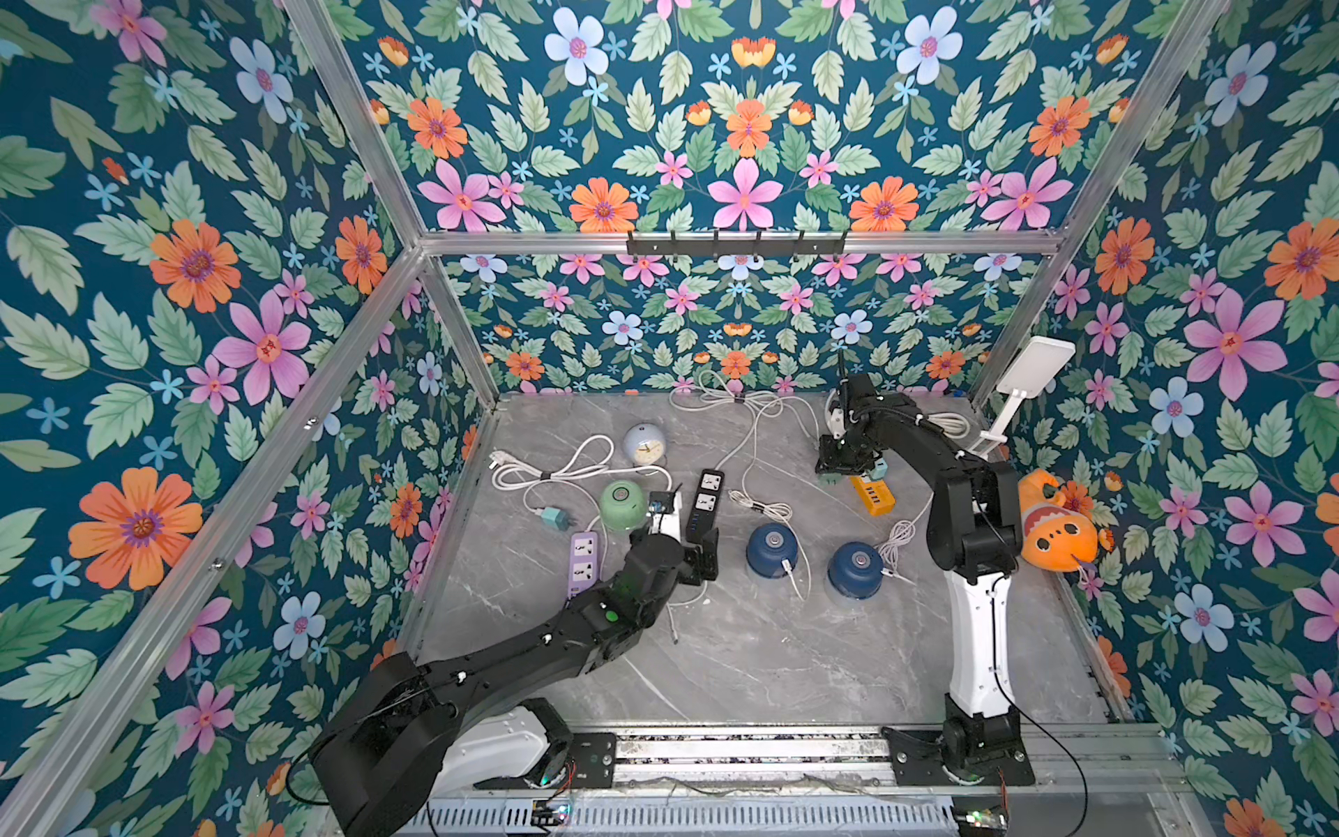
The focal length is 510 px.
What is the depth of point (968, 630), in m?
0.64
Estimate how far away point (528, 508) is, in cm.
100.6
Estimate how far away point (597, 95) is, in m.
0.78
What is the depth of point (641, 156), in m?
0.84
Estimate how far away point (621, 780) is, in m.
0.75
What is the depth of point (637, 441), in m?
1.04
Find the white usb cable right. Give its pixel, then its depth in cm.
(780, 509), 100.9 cm
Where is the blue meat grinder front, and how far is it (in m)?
(854, 568), 0.832 m
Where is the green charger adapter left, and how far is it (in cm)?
(556, 519), 97.2 cm
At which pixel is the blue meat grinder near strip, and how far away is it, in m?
(768, 546), 0.857 m
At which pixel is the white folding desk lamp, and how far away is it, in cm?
(1039, 361), 83.8 cm
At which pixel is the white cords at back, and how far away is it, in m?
(709, 393), 1.224 m
